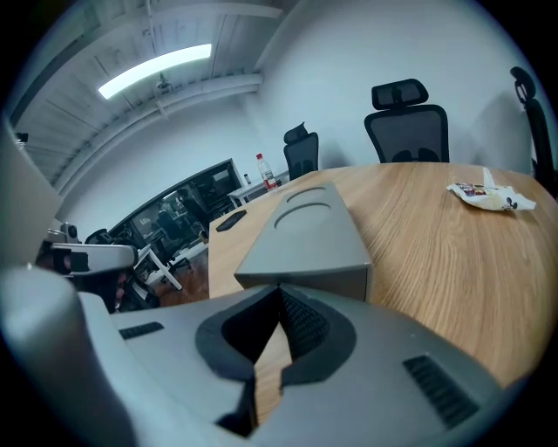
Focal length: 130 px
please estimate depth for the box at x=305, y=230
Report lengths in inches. 5.8 inches
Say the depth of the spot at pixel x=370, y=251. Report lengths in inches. 6.3 inches
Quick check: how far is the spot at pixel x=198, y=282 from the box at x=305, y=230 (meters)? 1.960 meters
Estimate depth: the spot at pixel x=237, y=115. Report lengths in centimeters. 216.6 centimeters
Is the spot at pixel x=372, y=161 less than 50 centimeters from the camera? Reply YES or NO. NO
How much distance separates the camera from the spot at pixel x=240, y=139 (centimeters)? 232.4 centimeters
